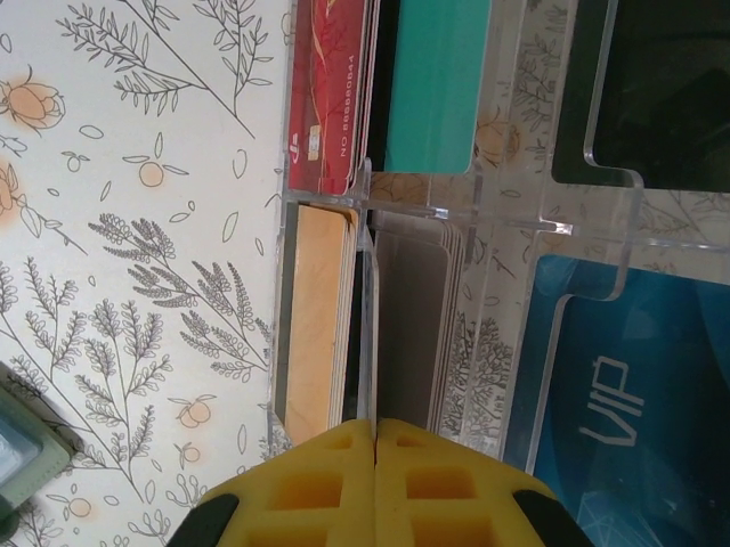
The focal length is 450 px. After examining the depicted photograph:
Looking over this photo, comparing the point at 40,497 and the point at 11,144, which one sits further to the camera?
the point at 40,497

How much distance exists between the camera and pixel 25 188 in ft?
0.55

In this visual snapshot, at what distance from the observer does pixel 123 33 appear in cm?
15.9

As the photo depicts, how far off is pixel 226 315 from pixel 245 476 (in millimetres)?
120

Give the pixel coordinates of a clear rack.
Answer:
(502,217)

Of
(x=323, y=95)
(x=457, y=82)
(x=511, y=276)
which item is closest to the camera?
(x=457, y=82)

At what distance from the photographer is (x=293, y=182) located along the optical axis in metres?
0.16

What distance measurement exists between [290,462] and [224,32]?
0.15 metres

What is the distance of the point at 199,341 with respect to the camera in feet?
0.60

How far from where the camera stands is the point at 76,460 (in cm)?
18.8

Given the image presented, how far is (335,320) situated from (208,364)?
0.266ft

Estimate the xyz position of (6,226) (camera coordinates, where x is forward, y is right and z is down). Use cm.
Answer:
(16.8, -13.9, -1.8)

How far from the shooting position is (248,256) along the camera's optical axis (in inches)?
6.97

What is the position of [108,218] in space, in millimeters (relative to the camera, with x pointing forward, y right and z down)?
(171, -100, -21)

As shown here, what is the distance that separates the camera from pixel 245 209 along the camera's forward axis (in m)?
0.17

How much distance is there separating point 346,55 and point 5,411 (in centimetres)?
18.7

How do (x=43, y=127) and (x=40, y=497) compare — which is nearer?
(x=43, y=127)

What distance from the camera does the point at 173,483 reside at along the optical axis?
194 mm
